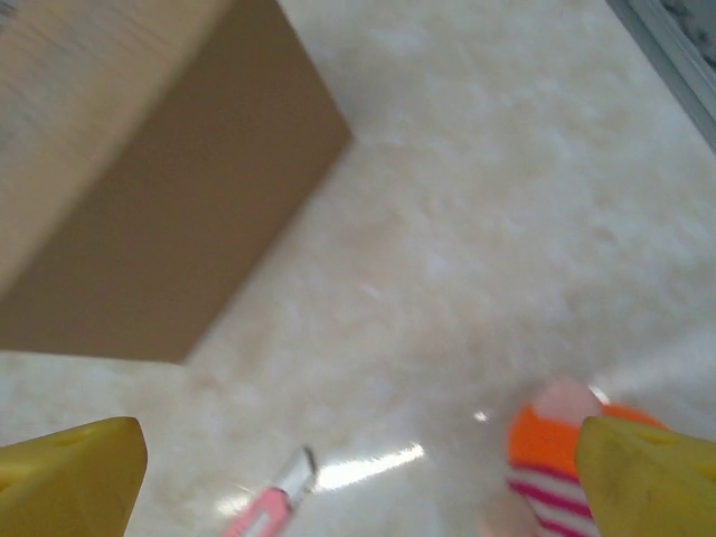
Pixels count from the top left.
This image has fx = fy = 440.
Always grabbing the rightmost remaining item in view, which of the round doll located at (559, 459) or the pink box cutter located at (269, 506) gets picked second?
Answer:
The pink box cutter.
A shout from the camera bounces off each object. Which of the pink box cutter located at (269, 506) or the round doll located at (559, 459) sends its echo back slower?
Answer:
The pink box cutter.
If a vertical line through the gripper splits the frame and I delete the piece lacking the round doll located at (559, 459), is it the right or left piece that gets deleted?
Answer:
Left.
